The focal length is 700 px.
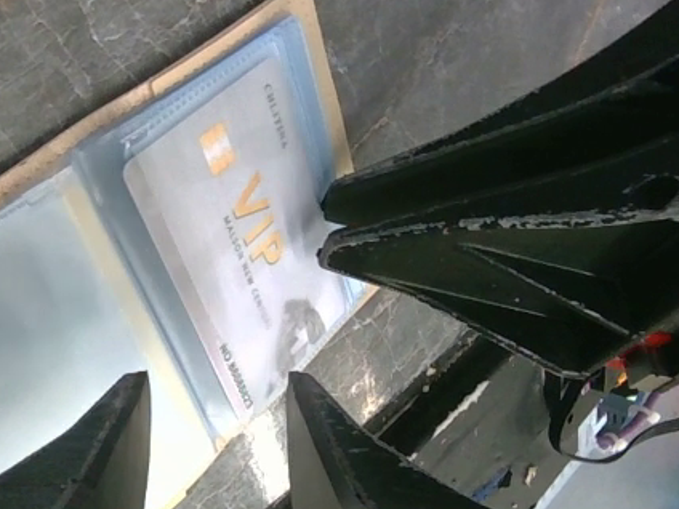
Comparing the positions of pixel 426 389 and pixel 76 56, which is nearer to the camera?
pixel 76 56

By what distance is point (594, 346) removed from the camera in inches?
7.76

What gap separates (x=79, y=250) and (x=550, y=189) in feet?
0.354

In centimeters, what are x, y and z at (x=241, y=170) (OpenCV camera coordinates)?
(-2.6, -2.2, 18.0)

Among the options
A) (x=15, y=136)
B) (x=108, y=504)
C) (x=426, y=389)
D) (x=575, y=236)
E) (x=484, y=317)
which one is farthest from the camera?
(x=426, y=389)

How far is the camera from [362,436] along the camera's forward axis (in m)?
0.109

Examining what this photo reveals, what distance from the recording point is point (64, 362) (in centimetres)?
15.1

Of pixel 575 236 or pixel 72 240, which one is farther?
pixel 575 236

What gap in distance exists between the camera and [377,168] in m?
0.195

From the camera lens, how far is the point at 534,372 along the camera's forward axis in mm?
365

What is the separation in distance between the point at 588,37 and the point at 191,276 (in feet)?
0.778

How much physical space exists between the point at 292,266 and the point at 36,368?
0.080m

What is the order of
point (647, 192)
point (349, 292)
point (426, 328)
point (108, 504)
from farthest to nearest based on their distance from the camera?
point (426, 328), point (349, 292), point (647, 192), point (108, 504)

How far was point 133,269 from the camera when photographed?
6.34 inches

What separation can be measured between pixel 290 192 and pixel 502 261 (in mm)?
59

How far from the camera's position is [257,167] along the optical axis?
0.184m

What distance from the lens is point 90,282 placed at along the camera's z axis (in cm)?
15.2

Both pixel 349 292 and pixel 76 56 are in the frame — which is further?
pixel 349 292

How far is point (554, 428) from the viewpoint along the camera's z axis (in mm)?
382

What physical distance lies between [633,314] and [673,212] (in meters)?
0.040

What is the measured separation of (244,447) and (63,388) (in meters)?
0.076

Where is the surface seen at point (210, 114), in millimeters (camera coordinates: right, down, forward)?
(-32, -34, 170)

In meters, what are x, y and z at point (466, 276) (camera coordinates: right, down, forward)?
(0.033, 0.006, 0.194)
